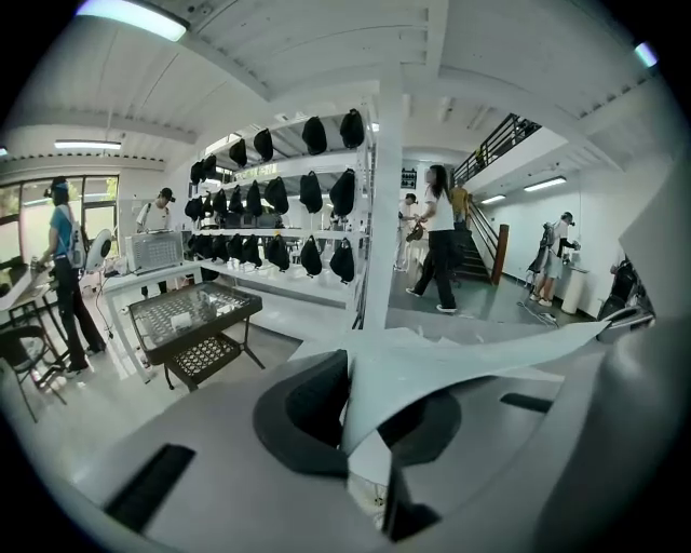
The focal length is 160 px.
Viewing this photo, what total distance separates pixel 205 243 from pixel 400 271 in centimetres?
318.3

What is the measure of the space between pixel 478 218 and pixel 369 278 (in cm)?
439.7

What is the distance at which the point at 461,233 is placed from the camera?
2503mm

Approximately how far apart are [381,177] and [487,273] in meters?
3.317

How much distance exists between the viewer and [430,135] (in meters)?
4.816

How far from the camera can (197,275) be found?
109.1 centimetres

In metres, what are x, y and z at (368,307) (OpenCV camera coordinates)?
(0.203, 0.322, 1.539)

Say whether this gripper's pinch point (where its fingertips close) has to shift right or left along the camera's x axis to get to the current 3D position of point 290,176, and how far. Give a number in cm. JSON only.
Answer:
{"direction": "left", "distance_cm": 39.2}

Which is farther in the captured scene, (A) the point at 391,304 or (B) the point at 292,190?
(A) the point at 391,304

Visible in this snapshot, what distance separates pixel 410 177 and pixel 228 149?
739.9 cm

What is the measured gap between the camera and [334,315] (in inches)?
69.86

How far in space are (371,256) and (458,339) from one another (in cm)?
106.9

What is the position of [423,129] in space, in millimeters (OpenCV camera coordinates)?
(2842, -5415, 4569)

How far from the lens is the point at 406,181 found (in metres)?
6.576

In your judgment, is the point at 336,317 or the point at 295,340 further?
the point at 336,317

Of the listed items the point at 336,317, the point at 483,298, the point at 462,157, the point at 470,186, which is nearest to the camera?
the point at 336,317

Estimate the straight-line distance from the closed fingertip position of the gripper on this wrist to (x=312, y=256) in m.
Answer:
0.951

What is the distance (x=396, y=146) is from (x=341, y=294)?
134.3cm

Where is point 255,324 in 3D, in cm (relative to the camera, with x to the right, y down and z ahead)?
(-101.4, 55.9, 161.5)

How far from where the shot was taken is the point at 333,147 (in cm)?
131.7

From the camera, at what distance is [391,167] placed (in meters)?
1.236

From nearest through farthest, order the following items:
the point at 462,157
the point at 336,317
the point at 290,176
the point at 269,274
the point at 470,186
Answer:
the point at 290,176
the point at 269,274
the point at 336,317
the point at 470,186
the point at 462,157

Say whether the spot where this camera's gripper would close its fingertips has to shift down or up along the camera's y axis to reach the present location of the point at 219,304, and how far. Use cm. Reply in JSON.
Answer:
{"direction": "down", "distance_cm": 10.6}

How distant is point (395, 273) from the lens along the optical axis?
309.5cm

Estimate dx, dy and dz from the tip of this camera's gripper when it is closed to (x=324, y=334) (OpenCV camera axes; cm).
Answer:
(-22.1, 50.5, 133.5)

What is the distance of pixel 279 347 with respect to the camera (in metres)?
1.340
